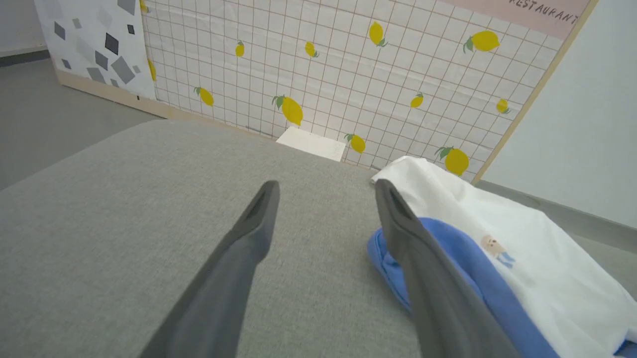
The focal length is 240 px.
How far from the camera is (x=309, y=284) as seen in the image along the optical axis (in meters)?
0.203

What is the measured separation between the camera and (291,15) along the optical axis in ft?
2.362

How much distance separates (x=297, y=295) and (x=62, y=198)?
251 millimetres

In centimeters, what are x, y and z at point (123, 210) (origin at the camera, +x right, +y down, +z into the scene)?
(-18.8, 4.0, 23.2)

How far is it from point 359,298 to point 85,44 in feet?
4.507

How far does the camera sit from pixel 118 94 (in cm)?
105.2

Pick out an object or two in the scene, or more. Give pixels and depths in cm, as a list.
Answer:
- lemon-print grid panel (348,64): 75.6 cm

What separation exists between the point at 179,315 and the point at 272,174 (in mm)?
265

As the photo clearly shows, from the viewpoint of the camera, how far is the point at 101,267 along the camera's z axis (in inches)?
7.24

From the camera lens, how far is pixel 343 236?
0.251 m

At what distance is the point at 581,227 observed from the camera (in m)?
1.045

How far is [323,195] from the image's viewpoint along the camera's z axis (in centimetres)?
30.3

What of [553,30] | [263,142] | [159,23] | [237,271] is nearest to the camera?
[237,271]

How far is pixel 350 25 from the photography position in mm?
699

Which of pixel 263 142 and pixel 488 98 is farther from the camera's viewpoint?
pixel 488 98

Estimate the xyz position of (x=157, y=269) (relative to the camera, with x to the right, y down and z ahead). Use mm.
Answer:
(-128, 80, 192)

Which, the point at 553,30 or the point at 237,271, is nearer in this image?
the point at 237,271

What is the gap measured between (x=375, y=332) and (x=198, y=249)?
16.0 cm
